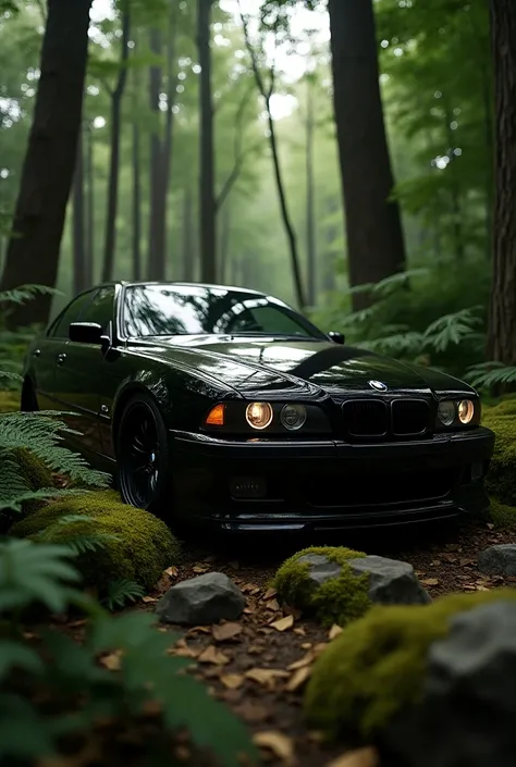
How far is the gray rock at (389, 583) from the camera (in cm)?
264.3
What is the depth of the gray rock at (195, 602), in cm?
274.2
